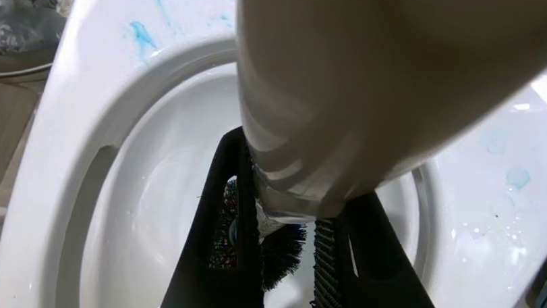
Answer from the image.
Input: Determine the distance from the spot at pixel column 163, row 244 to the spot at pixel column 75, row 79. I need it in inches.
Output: 7.9 in.
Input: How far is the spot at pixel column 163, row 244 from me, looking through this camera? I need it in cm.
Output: 45.4 cm.
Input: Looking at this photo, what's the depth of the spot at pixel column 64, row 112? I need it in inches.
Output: 13.1 in.
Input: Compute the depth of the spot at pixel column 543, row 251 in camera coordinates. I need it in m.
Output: 0.299 m.
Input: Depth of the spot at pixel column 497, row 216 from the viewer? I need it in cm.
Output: 30.1 cm.
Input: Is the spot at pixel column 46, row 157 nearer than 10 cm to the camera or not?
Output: No.
